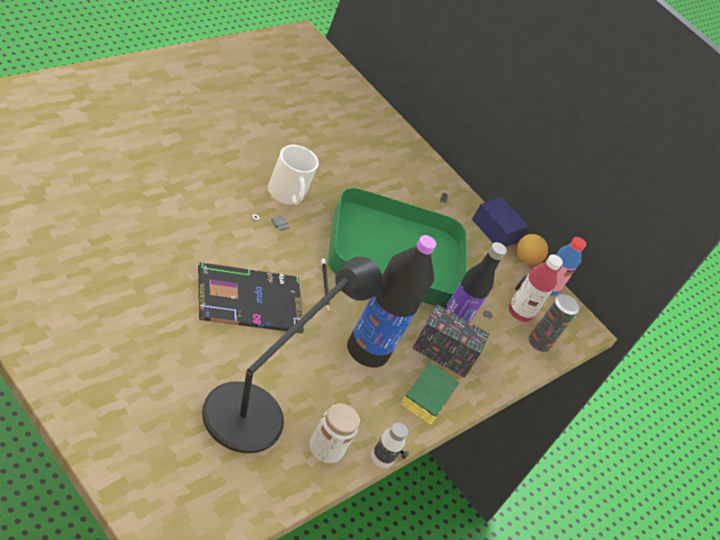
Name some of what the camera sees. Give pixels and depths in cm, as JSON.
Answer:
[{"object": "box", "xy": [499, 222], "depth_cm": 243.5}]

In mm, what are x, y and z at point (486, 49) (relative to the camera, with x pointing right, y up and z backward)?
(298, 519, -2557)

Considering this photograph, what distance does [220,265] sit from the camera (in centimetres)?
213.2

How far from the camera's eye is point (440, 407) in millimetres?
2033

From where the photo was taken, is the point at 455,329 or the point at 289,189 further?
the point at 289,189

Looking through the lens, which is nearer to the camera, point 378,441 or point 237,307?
point 378,441

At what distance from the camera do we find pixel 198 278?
2087 mm

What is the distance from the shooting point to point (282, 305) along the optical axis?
6.894 ft

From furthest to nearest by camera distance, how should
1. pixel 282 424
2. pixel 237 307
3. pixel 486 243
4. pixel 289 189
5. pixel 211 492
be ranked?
pixel 486 243, pixel 289 189, pixel 237 307, pixel 282 424, pixel 211 492

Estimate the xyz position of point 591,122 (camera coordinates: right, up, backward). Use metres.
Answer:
(0.513, 0.325, -2.400)

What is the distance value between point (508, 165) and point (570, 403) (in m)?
0.611

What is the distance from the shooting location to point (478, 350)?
6.879 feet

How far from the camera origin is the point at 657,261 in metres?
2.379

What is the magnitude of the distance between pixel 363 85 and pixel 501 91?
0.360m

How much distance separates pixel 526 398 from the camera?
279.2 centimetres

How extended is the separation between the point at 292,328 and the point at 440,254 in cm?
66.7

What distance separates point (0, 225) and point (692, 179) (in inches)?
54.50

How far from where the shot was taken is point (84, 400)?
181.9 cm
